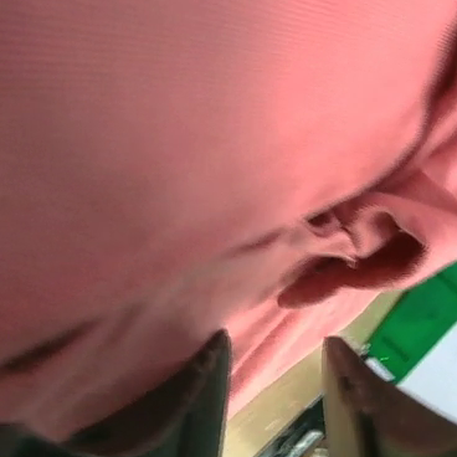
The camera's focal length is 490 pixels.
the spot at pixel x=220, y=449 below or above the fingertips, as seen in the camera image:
below
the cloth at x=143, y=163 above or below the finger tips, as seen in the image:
above
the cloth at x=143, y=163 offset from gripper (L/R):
left 1.5 centimetres
